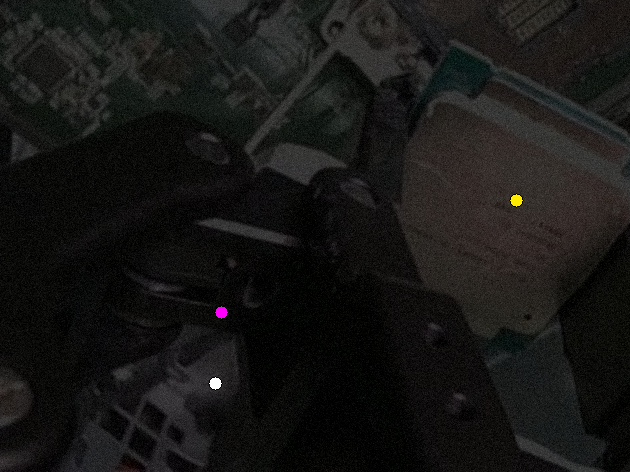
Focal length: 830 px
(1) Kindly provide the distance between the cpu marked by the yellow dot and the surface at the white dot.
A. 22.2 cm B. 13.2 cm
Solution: A
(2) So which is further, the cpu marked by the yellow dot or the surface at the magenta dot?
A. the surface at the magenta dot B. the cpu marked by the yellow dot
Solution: B
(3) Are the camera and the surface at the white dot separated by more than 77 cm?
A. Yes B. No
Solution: B
